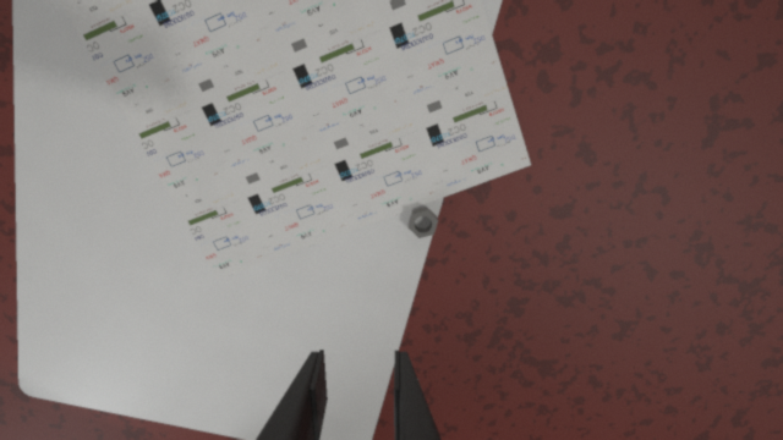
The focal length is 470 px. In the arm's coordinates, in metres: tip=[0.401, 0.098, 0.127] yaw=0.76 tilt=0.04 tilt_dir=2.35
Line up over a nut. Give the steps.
Nut: pixel (426, 230)
Where the gripper would land: (381, 195)
Offset right in the picture ≈ 0.027 m
Offset up in the picture ≈ -0.021 m
Picture right, in the arm's axes = (cos(yaw), sin(yaw)) = (cos(0.76), sin(0.76)) = (0.725, 0.689)
Picture up, in the arm's axes = (-sin(yaw), cos(yaw)) = (-0.689, 0.725)
Move = offset right × picture right + offset up × picture up = 0.027 × (0.725, 0.689) + (-0.021) × (-0.689, 0.725) = (0.034, 0.003) m
Target = tip + move = (0.401, 0.098) + (0.034, 0.003) = (0.435, 0.101) m
Distance to move = √(0.034² + 0.003²) = 0.034 m
Lined up already (within 0.02 m)? 0.034 ≥ 0.02, so no
